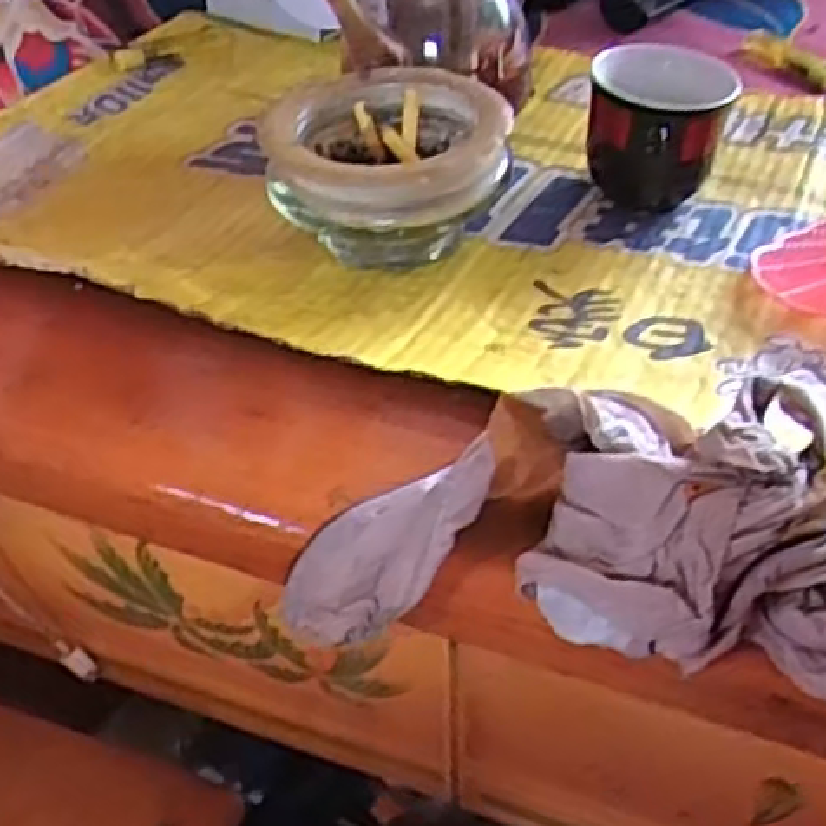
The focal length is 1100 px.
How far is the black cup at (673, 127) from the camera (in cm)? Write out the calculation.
Edge pixels: (661, 43), (661, 212)
Actual size ≈ 8.1 cm
Size in pixels = 212 − 43 = 169 px
Depth = focal length × actual size ÷ size in pixels = 1100 × 8.1 ÷ 169 = 52.7 cm
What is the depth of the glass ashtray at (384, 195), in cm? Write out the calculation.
Edge pixels: (266, 166), (511, 166)
Actual size ≈ 11.1 cm
Size in pixels = 511 − 266 = 245 px
Depth = focal length × actual size ÷ size in pixels = 1100 × 11.1 ÷ 245 = 49.8 cm
